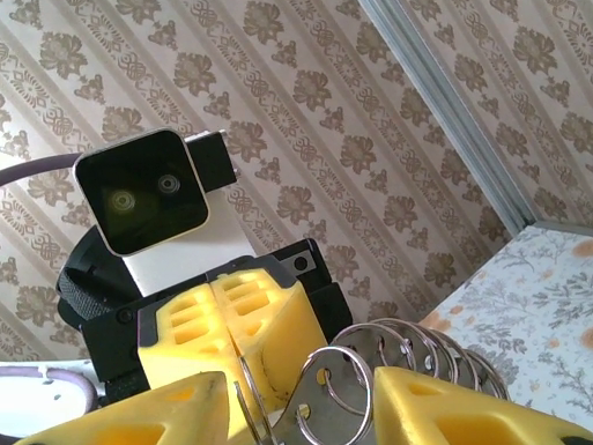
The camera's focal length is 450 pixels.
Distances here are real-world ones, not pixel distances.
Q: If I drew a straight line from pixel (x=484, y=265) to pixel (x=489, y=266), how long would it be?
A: 1.1 cm
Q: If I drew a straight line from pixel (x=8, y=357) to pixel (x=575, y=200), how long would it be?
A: 94.1 cm
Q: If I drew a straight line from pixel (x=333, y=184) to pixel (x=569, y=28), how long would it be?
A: 40.5 cm
